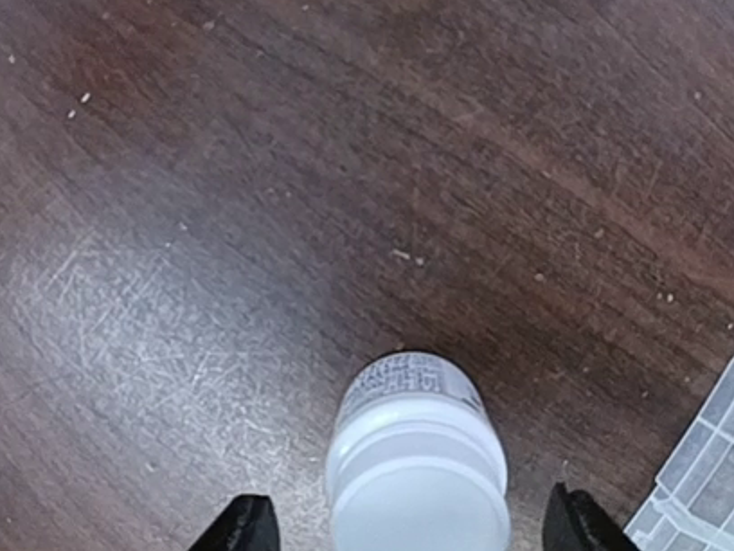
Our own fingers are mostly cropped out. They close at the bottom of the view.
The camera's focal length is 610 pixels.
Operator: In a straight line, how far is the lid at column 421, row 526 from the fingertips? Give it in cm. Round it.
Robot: roughly 1 centimetre
